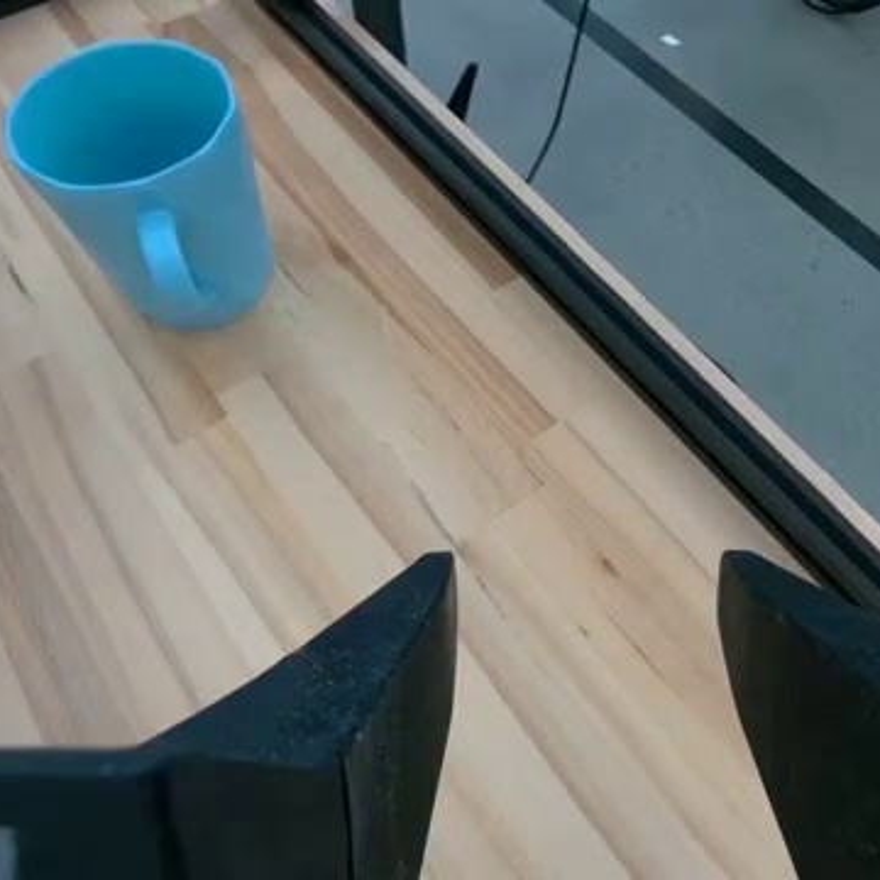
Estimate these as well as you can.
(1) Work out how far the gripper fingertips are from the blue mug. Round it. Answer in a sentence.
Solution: Distance is 35 cm.
